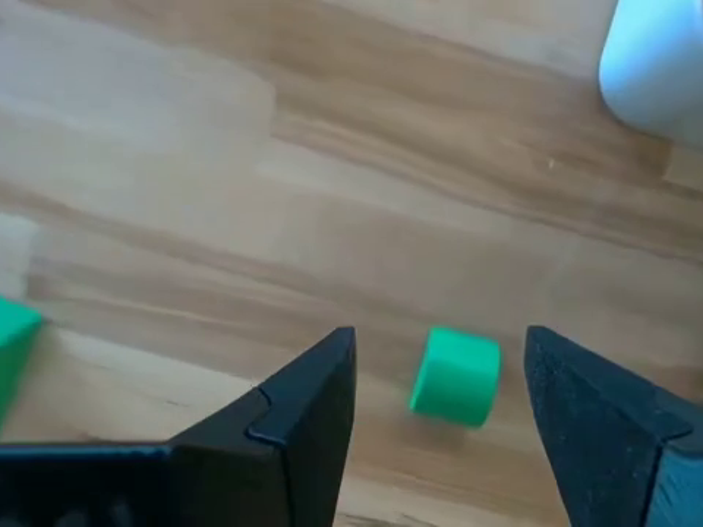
Prompt: Tell me the distance between the camera and the green block at <454, 376>. Measure in inches.
Response: Along the camera's viewing axis, the green block at <454, 376> is 7.5 in out.

Prompt: Less than 19 in between the lens and the spot at <43, 69>? (Y/N)
Response: Y

Prompt: What's the depth to the spot at <277, 70> in inches?
Response: In camera coordinates, the spot at <277, 70> has a depth of 8.1 in.

